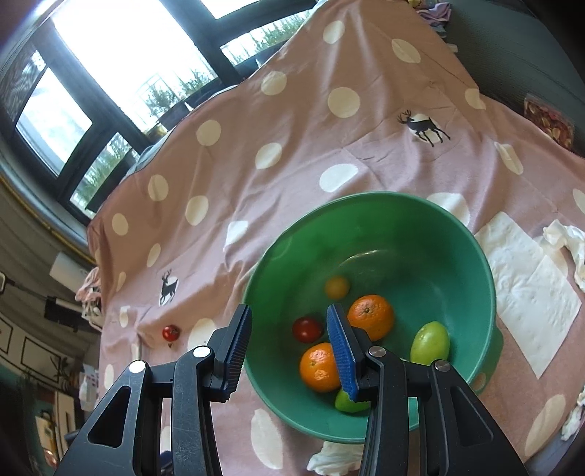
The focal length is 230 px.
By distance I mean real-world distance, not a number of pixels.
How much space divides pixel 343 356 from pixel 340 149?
384 millimetres

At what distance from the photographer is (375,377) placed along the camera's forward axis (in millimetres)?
68

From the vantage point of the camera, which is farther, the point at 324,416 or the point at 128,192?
the point at 128,192

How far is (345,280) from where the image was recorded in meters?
0.235

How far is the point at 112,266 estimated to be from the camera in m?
0.570

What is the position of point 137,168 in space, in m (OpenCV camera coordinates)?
(-0.427, -0.229, 0.488)

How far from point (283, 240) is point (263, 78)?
452 millimetres

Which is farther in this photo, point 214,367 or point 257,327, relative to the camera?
point 257,327

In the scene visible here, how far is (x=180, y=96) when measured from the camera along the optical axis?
2.932 ft

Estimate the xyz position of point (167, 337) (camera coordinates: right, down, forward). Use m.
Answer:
(-0.206, 0.144, 0.315)

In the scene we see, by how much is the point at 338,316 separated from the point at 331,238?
0.474ft

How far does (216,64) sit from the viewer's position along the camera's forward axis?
0.770 metres

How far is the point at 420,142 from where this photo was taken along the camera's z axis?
11.79 inches

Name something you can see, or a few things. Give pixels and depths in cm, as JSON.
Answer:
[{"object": "red tomato", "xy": [307, 330], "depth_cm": 21.5}, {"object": "small yellow fruit", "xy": [337, 286], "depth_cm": 23.2}]

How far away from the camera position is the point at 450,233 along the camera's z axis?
0.486ft

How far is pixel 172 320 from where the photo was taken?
1.076ft

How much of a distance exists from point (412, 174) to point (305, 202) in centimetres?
17.1

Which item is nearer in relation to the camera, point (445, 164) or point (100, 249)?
point (445, 164)
